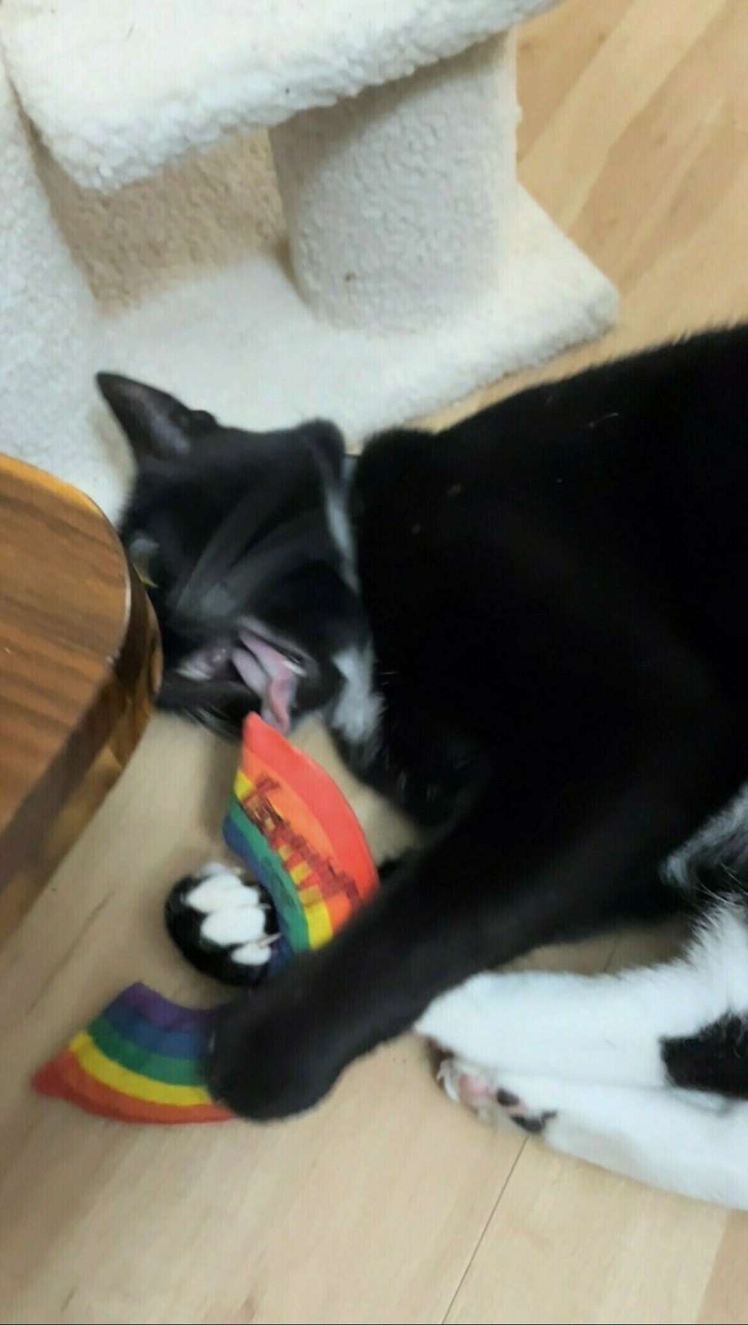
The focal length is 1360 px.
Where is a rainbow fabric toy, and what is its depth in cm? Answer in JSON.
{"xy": [307, 913], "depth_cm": 43.4}
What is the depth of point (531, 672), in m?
0.41
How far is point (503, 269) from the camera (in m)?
0.57
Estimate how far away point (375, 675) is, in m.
0.46
